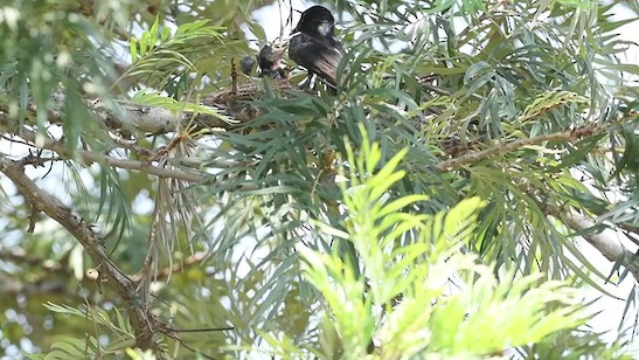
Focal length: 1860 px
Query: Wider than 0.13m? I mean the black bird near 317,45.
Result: no
